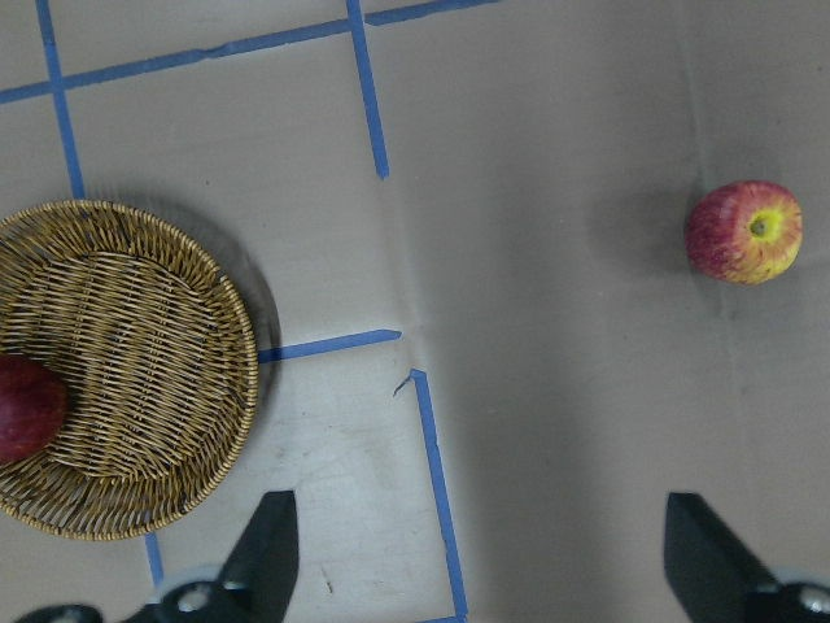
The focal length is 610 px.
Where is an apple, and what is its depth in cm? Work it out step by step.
Pixel: (745, 230)
Edges: (743, 182), (743, 283)
Size in the image = 283 − 182 = 101 px
Real size ≈ 6.8 cm
Depth = focal length × real size / size in the image = 610 × 6.8 / 101 = 41.1 cm
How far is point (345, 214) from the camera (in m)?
0.46
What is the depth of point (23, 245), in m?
0.45
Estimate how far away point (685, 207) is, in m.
0.46
